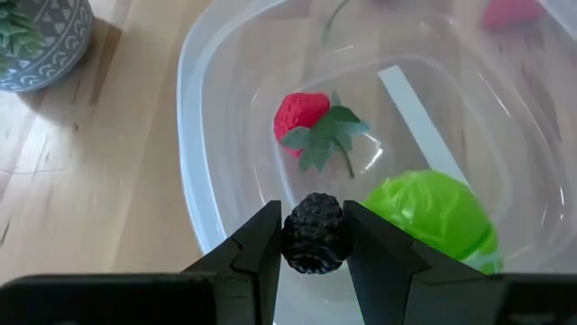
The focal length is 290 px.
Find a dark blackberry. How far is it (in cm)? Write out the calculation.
Position in the image: (315, 232)
Endpoints: (316, 192), (316, 273)
Size in the image = 273 - 192 = 81 px
Physical size: about 2.7 cm
Depth = focal length * physical size / size in the image = 290 * 2.7 / 81 = 9.7 cm
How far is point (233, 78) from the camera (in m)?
0.182
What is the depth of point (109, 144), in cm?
18.0
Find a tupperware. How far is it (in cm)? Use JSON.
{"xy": [207, 135], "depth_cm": 17.3}
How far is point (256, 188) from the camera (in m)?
0.157
